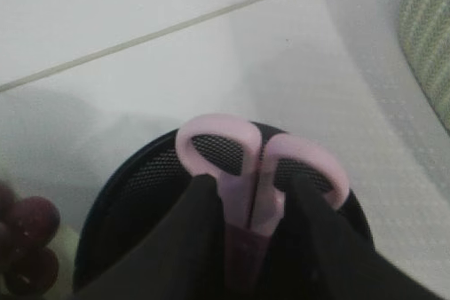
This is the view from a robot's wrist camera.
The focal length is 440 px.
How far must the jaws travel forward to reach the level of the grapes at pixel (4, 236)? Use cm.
1.3 cm.
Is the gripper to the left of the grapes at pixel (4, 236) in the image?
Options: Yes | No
No
